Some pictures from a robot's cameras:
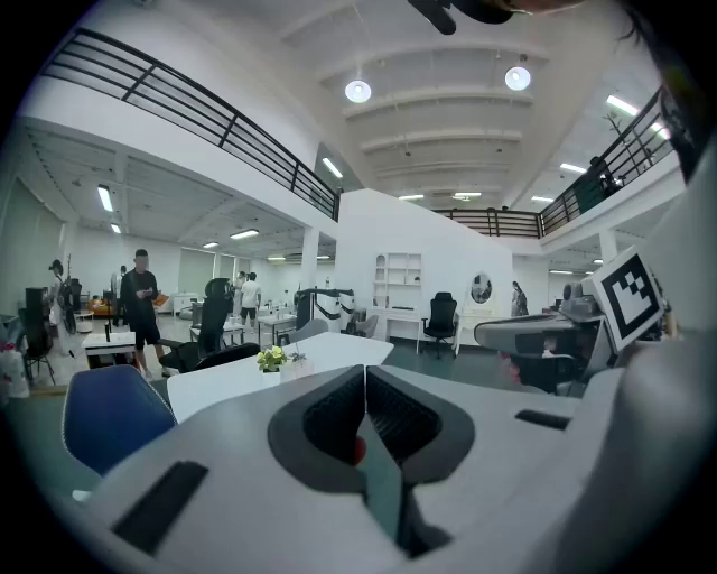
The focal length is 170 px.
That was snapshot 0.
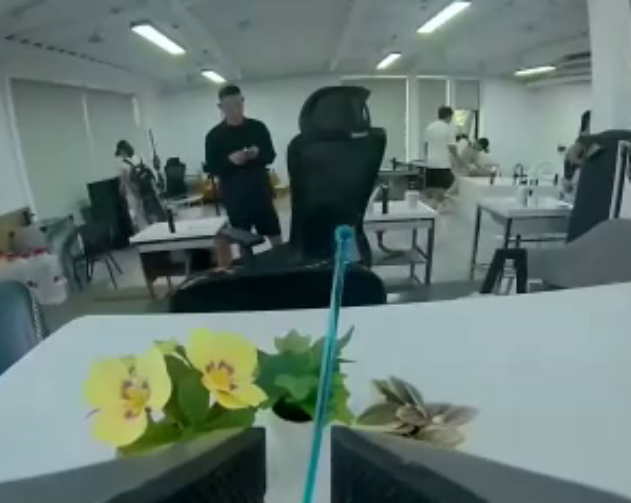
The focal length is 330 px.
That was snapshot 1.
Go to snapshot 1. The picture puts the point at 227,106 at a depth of 2.26 m.
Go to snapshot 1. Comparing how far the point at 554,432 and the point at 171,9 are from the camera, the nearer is the point at 554,432.
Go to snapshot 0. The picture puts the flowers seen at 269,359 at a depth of 0.55 m.
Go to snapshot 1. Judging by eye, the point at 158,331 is 0.44 m from the camera.
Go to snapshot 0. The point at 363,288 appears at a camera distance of 3.64 m.
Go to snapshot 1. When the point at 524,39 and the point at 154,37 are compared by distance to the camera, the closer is the point at 154,37.
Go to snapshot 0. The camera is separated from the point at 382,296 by 3.46 m.
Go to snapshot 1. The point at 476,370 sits 0.34 m from the camera.
